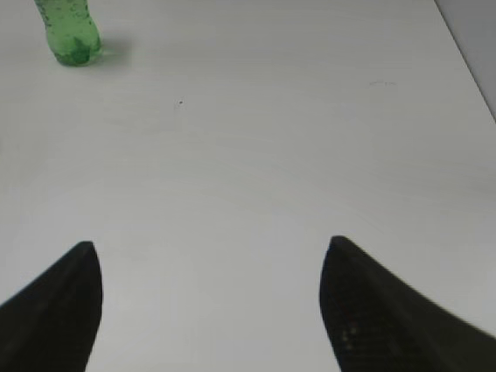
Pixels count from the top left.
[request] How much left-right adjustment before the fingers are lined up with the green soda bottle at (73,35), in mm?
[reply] left by 149 millimetres
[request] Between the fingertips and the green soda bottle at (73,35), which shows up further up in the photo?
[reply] the green soda bottle at (73,35)
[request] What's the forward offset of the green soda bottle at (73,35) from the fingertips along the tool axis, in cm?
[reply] approximately 41.2 centimetres
